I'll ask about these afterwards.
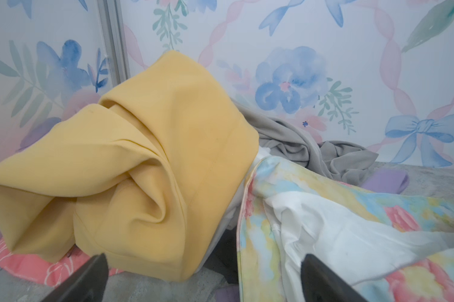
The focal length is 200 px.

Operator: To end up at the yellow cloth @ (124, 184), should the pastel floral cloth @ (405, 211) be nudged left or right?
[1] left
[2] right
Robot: 1
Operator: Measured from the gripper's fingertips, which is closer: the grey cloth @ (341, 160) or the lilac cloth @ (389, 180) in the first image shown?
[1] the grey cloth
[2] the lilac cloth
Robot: 2
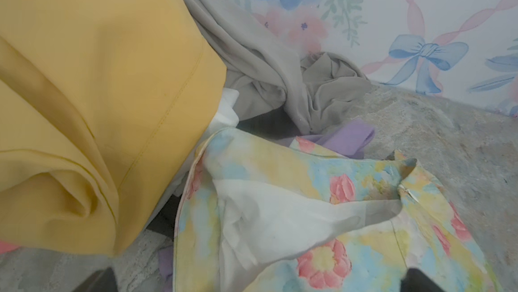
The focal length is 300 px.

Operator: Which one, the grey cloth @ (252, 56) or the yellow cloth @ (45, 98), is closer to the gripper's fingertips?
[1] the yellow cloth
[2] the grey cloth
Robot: 1
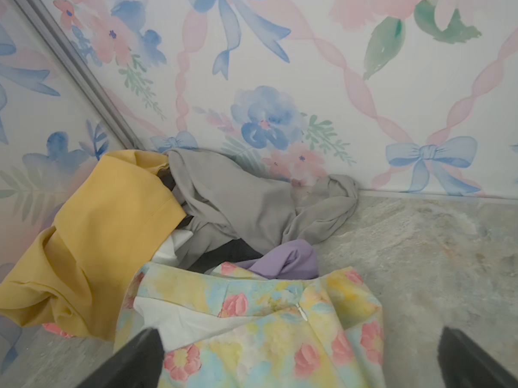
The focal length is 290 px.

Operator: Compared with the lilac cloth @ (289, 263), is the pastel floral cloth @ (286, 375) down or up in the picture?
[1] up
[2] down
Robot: 2
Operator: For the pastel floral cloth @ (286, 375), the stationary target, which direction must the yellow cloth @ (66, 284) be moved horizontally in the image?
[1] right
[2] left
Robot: 1
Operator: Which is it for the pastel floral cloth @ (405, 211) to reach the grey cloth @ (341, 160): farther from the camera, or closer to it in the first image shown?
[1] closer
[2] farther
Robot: 2
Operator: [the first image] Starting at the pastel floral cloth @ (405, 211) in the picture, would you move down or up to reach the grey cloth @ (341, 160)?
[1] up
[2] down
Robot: 1
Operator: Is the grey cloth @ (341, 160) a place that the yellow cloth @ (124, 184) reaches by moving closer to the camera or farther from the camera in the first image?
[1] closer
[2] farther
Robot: 2
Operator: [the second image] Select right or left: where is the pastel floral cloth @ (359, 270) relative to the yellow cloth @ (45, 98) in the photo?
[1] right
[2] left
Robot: 1
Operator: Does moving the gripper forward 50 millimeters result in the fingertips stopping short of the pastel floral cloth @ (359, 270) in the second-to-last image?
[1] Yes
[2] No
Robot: 1
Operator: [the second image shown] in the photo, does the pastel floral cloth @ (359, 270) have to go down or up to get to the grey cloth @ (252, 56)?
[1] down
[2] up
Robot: 2
